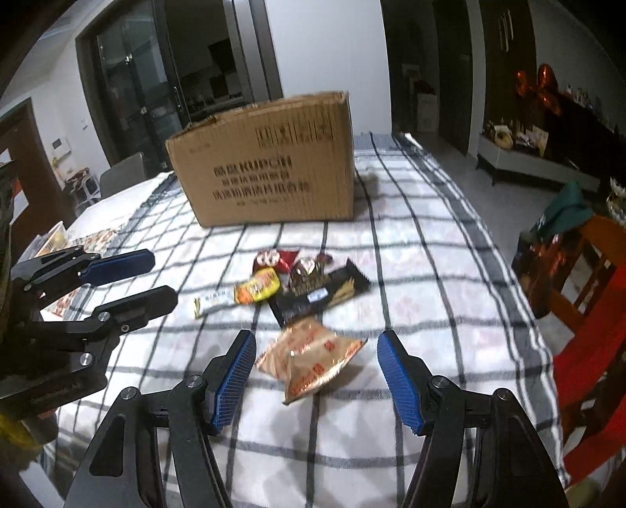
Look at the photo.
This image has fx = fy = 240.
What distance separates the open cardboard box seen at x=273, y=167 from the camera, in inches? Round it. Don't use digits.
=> Ten inches.
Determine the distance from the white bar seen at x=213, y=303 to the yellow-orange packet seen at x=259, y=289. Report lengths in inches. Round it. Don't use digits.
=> Two inches.
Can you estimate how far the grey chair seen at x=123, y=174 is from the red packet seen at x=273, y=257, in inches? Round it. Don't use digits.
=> Thirty-eight inches.
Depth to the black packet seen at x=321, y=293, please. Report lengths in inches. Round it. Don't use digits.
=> Nine inches.
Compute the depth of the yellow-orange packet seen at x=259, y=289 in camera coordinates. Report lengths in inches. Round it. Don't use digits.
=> Nine inches.
